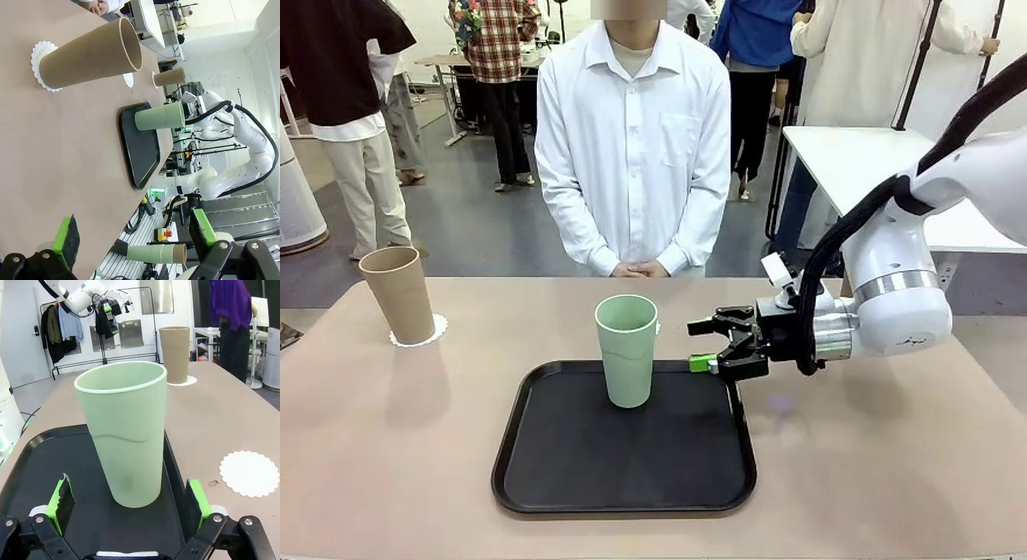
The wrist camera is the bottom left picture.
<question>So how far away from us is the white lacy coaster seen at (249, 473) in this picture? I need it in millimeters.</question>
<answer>approx. 273 millimeters</answer>
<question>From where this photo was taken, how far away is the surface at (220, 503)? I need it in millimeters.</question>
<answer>approx. 238 millimeters</answer>
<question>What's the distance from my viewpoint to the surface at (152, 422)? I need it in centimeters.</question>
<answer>approx. 18 centimeters</answer>
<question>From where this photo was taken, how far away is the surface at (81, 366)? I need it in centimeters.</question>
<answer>approx. 390 centimeters</answer>
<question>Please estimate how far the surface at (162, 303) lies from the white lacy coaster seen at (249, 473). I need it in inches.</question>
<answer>approx. 153 inches</answer>
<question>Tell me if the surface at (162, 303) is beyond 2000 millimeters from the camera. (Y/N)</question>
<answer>Y</answer>
